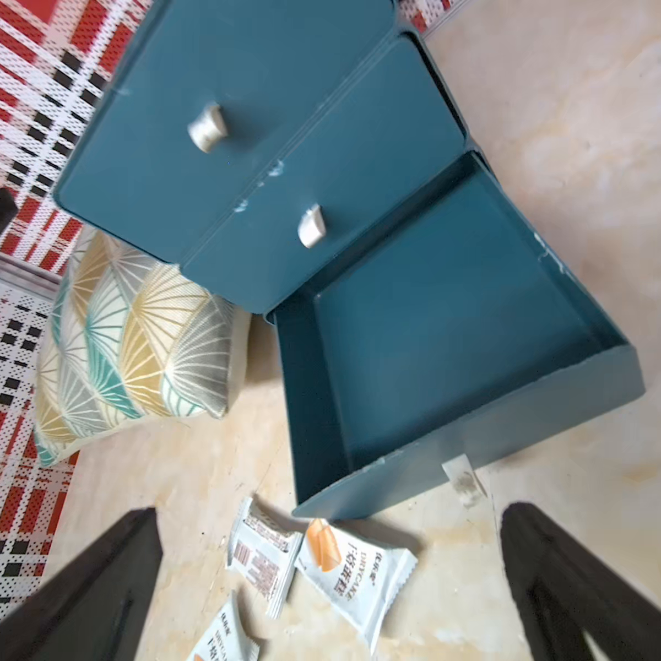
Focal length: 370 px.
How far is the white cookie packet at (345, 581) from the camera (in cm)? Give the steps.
Physical span ≈ 6.9 cm
Opposite edges: (296, 558), (391, 603)
Span in pixels = √((391 − 296)² + (603 − 558)²) = 105 px
Distance = focal length × physical span ÷ span in pixels = 370 × 6.9 ÷ 105 = 24.3 cm
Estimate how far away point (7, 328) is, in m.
0.752
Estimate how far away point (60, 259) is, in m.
0.784
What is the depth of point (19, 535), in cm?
65.1
